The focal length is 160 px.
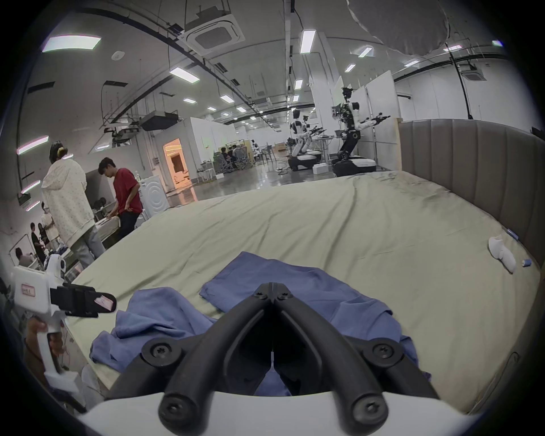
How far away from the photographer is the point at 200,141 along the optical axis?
6133 mm

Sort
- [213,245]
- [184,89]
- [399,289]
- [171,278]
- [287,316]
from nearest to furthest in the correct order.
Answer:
[287,316], [399,289], [171,278], [213,245], [184,89]

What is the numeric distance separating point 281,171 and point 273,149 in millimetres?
2861

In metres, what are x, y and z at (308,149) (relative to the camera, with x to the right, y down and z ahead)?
(1.024, -1.965, 4.267)

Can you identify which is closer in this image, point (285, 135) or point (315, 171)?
point (315, 171)

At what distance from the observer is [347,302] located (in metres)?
0.218

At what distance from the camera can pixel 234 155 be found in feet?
21.002

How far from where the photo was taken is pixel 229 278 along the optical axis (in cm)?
33.6

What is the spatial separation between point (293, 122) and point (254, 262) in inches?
159.85

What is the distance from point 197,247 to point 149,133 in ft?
27.337

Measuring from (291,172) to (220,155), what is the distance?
3842 mm

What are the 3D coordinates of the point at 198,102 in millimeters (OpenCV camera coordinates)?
(-3274, -5129, 5448)

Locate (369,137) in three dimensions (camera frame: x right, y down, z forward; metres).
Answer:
(2.118, -1.779, 2.843)

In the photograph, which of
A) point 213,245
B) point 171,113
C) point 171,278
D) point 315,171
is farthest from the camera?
point 171,113

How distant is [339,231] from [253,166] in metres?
6.590

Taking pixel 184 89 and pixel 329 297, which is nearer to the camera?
pixel 329 297

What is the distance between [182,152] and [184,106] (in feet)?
6.987

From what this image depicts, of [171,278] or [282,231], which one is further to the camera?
[282,231]

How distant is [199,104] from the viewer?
5.629 metres

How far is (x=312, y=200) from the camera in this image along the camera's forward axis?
67.9cm

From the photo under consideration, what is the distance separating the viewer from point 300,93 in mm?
5577

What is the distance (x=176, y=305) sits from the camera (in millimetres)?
268

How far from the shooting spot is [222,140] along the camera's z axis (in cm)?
675.7
